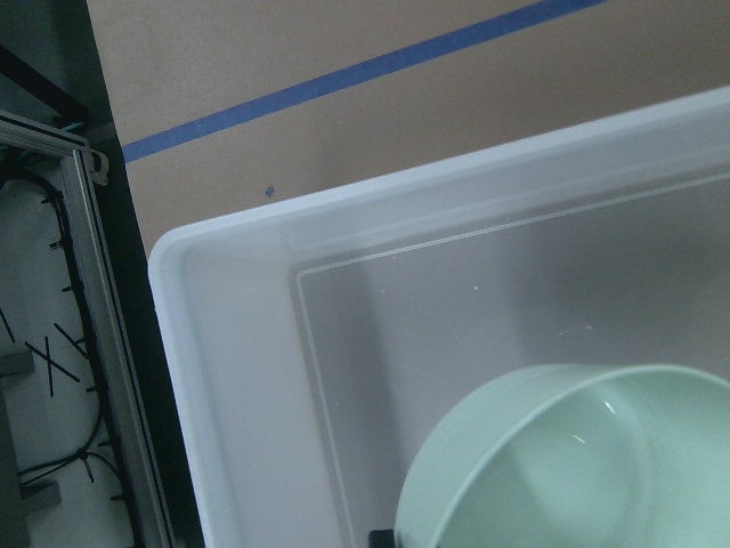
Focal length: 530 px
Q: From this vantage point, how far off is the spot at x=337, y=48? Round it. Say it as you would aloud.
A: Twenty-seven centimetres.
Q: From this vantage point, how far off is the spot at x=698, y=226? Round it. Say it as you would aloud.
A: Twenty-four centimetres.
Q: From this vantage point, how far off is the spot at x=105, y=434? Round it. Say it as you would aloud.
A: One hundred nineteen centimetres.
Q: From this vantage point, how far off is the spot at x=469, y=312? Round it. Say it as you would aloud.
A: Twenty-six centimetres.
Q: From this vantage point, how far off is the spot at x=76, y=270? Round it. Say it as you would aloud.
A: One hundred sixteen centimetres.
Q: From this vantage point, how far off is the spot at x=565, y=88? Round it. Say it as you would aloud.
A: Twenty-five centimetres.
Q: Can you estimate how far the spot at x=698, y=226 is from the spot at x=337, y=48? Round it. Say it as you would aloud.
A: Nineteen centimetres.
